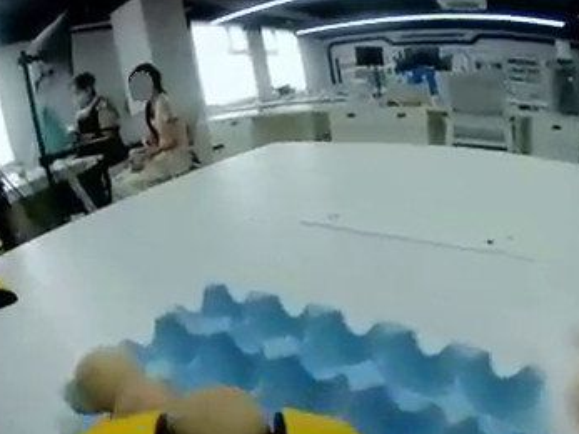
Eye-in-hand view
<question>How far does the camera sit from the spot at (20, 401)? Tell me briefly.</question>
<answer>Estimated at 17.0 cm.</answer>
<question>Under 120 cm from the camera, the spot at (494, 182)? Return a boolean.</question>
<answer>True</answer>
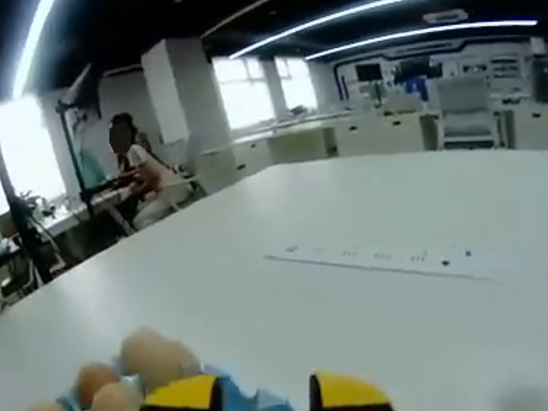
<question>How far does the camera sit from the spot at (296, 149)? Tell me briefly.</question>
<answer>Estimated at 324.5 cm.</answer>
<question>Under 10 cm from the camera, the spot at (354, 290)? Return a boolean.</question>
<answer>False</answer>
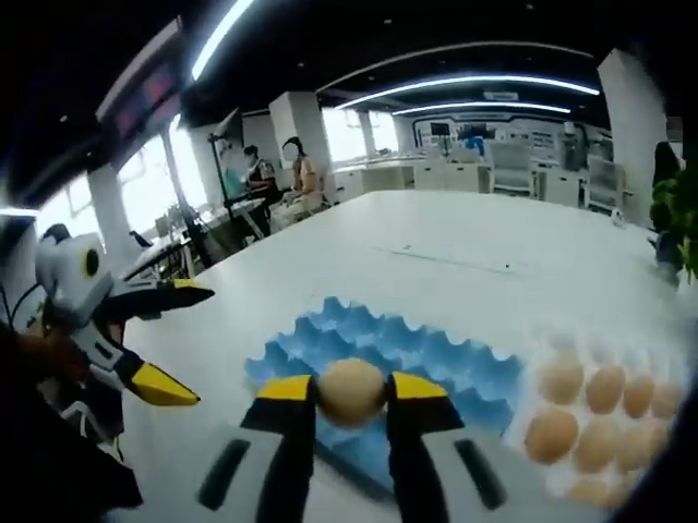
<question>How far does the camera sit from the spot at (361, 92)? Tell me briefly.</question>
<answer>Estimated at 406.3 cm.</answer>
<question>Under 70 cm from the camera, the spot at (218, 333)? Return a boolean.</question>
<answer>True</answer>
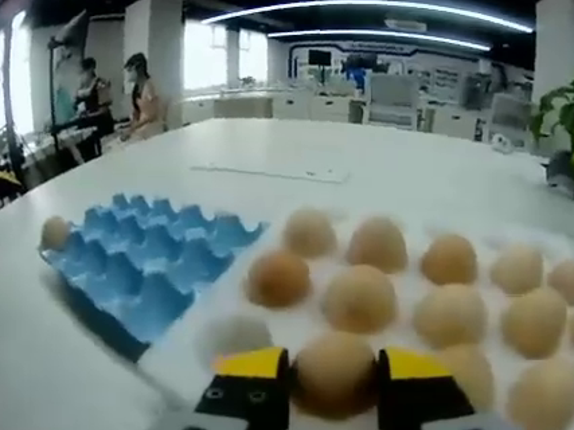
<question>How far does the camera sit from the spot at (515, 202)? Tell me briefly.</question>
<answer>Estimated at 33.7 cm.</answer>
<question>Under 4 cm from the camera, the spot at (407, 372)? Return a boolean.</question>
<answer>False</answer>
